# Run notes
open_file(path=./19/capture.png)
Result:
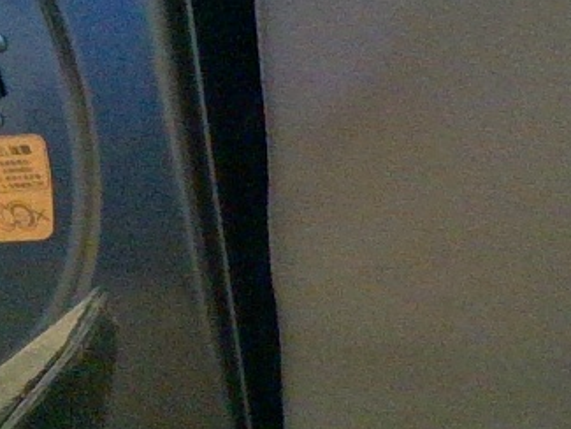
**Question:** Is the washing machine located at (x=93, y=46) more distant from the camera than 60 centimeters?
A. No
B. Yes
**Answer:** A.

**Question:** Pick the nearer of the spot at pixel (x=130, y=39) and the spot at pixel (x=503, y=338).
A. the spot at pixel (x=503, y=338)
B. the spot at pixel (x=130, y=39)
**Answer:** B.

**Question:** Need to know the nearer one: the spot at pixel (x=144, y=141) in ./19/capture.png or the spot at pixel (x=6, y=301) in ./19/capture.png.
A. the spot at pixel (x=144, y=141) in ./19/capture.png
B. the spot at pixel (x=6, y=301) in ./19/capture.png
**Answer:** A.

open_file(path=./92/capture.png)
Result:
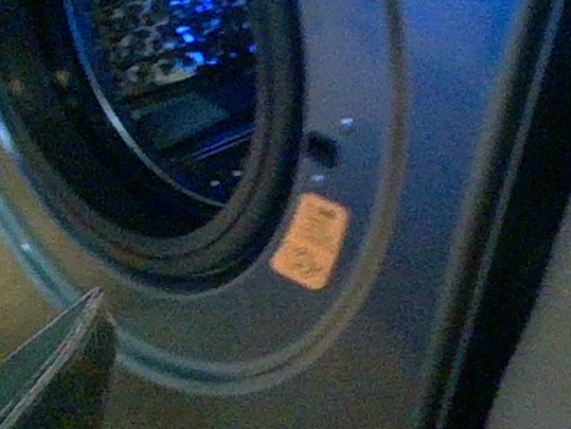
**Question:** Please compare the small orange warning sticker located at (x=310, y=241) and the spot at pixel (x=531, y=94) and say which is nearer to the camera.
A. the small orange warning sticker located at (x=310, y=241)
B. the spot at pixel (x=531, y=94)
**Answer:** B.

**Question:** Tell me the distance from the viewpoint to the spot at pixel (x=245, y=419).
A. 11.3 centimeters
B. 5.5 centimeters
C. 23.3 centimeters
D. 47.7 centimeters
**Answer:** D.

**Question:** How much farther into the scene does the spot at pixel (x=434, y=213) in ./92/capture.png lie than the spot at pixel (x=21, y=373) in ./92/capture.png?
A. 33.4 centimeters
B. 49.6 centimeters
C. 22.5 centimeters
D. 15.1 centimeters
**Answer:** C.

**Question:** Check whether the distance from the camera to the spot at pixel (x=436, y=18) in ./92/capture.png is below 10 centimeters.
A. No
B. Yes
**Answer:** A.

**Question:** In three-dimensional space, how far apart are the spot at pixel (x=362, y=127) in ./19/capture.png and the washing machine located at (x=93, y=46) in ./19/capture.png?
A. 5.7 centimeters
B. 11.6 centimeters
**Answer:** B.

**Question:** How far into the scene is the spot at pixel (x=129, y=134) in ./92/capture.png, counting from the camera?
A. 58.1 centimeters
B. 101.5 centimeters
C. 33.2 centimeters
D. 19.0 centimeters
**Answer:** A.

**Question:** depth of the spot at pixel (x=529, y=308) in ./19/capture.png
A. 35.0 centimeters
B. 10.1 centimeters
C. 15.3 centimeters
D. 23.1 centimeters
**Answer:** A.

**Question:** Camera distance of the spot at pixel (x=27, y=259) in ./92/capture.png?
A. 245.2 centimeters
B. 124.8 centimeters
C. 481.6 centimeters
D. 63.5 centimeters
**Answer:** D.

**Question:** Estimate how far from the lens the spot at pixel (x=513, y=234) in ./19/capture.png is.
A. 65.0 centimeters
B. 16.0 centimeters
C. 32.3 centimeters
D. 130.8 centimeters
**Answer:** C.

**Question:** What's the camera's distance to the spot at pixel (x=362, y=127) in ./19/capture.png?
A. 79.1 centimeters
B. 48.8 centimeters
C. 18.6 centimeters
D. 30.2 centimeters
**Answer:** D.

